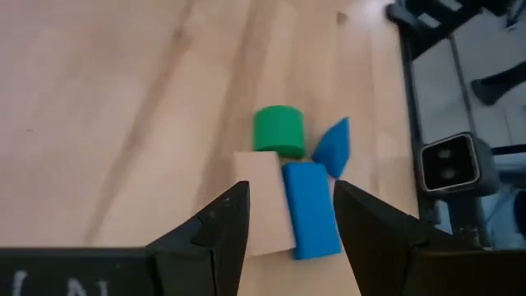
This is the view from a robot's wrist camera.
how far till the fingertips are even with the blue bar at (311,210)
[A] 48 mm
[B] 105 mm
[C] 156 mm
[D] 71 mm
[A] 48 mm

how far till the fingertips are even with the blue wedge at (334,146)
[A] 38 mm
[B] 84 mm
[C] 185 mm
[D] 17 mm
[B] 84 mm

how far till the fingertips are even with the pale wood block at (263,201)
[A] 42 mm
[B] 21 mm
[A] 42 mm

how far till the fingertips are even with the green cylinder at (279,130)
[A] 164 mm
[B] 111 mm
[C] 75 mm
[C] 75 mm

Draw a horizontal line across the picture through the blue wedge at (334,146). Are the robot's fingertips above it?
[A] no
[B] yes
[A] no

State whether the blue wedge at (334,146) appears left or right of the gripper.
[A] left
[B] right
[B] right

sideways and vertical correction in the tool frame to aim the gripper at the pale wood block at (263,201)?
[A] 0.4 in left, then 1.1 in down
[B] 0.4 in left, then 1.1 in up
[A] 0.4 in left, then 1.1 in down

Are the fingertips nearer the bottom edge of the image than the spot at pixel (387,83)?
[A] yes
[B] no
[A] yes

